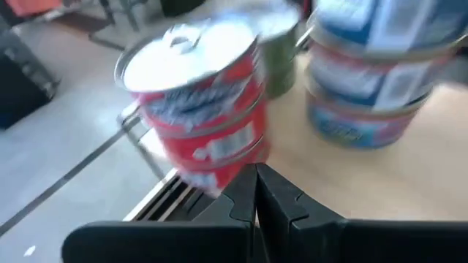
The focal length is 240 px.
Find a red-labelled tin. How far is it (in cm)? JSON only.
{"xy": [210, 178], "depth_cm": 17.1}
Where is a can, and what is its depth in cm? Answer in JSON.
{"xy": [381, 86], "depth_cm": 13.5}
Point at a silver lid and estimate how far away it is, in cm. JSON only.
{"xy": [168, 62], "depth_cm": 13.7}
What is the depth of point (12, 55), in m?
1.980
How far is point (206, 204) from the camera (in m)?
0.337
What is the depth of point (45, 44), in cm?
303.2
